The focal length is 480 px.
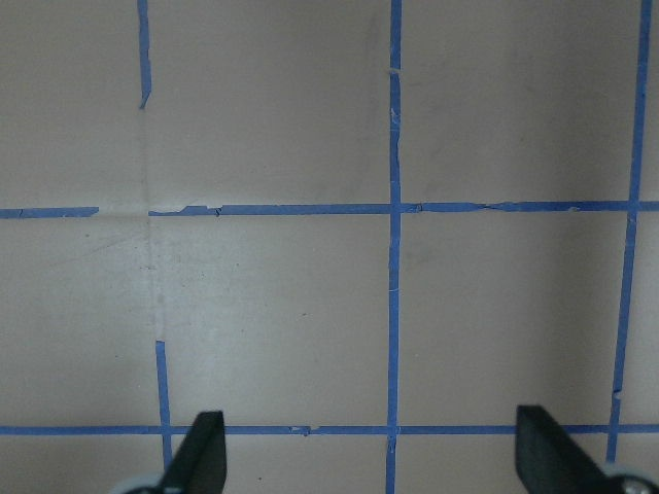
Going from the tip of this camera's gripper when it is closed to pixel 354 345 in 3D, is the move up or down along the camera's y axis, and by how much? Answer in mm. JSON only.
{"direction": "down", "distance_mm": 43}

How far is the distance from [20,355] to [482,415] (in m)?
0.496

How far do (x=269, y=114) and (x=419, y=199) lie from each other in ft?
0.553

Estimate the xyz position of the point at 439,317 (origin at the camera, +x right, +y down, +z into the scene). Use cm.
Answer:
(11.2, 7.1, 49.3)

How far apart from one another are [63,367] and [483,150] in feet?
1.603

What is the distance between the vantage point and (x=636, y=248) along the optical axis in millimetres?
479

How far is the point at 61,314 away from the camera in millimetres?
498

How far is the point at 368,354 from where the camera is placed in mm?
501

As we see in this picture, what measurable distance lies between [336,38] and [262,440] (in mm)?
420

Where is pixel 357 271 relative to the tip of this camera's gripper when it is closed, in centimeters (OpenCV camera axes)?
(1.6, -3.5, 32.6)

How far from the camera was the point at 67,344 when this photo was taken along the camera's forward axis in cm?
50.3

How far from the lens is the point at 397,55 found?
0.453 m

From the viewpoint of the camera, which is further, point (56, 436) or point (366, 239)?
point (56, 436)

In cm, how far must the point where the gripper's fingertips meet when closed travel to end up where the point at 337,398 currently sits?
36.3

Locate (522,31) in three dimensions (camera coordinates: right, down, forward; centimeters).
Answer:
(18.0, -20.4, 44.7)

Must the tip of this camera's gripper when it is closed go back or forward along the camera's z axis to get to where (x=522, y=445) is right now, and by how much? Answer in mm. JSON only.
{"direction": "back", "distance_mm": 21}

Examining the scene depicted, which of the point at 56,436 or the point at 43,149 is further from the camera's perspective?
the point at 56,436

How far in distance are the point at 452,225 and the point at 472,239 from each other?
0.024m

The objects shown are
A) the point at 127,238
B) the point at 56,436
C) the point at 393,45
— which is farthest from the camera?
the point at 56,436

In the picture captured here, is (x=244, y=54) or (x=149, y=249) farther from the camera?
(x=149, y=249)

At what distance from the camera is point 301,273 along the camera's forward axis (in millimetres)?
488

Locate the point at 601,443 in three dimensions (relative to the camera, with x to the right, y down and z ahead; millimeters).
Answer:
(293, 210, 514)

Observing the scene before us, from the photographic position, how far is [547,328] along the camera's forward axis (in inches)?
19.43

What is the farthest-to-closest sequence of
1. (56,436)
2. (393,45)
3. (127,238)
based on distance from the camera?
(56,436), (127,238), (393,45)

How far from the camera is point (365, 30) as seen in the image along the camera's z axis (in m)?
0.449

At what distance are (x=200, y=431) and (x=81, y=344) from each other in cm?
43.8

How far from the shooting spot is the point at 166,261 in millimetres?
489
